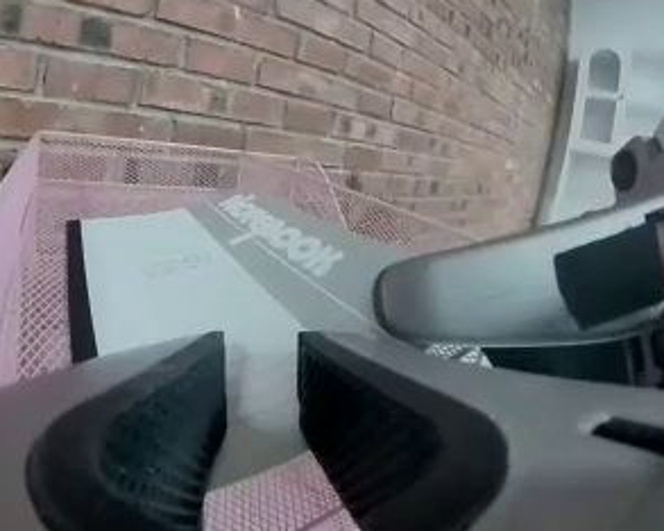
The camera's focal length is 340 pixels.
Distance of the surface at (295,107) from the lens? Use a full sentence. Relative to the camera, the surface at (295,107) sits at a depth of 20.3in.
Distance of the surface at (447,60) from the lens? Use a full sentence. Relative to the camera, the surface at (447,60) sits at a depth of 30.9in.
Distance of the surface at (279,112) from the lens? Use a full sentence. Relative to the camera, the surface at (279,112) sits at a depth of 19.6in.
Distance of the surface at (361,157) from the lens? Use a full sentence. Relative to the camera, the surface at (361,157) sits at a depth of 26.9in.
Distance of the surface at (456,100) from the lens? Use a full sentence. Relative to the camera, the surface at (456,100) sits at a depth of 34.8in.
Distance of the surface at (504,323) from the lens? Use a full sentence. Relative to the camera, the surface at (504,323) sits at a depth of 3.8in.
